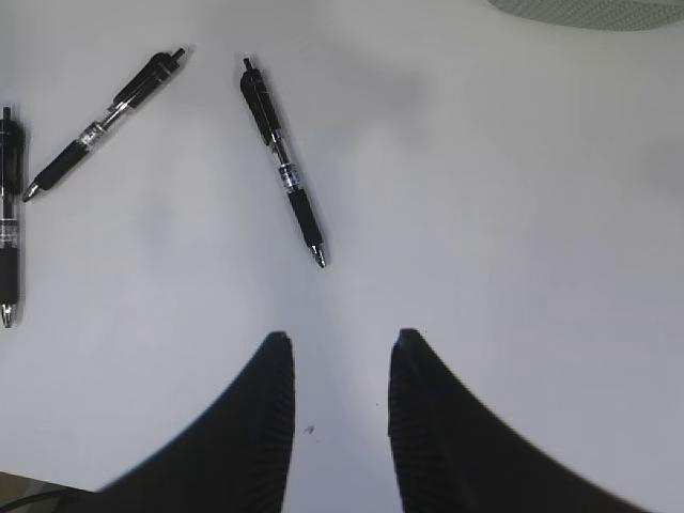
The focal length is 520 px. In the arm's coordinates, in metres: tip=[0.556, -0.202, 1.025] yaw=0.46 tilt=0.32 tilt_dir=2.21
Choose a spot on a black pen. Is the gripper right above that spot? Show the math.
Black pen: at (11, 130)
Going straight down, the gripper lands at: (352, 235)
Offset right in the picture ≈ -0.227 m
Offset up in the picture ≈ 0.070 m
Picture right, in the arm's axes = (cos(yaw), sin(yaw)) = (cos(0.46), sin(0.46)) = (0.896, 0.444)
Picture up, in the arm's axes = (-sin(yaw), cos(yaw)) = (-0.444, 0.896)
Move = offset right * picture right + offset up * picture up = -0.227 * (0.896, 0.444) + 0.070 * (-0.444, 0.896) = (-0.234, -0.038) m
New position = tip + move = (0.556, -0.202) + (-0.234, -0.038) = (0.322, -0.240) m
Distance to move = sqrt((-0.234)^2 + (-0.038)^2) = 0.237 m
Lined up (within 0.02 m)? 0.237 >= 0.02, so no
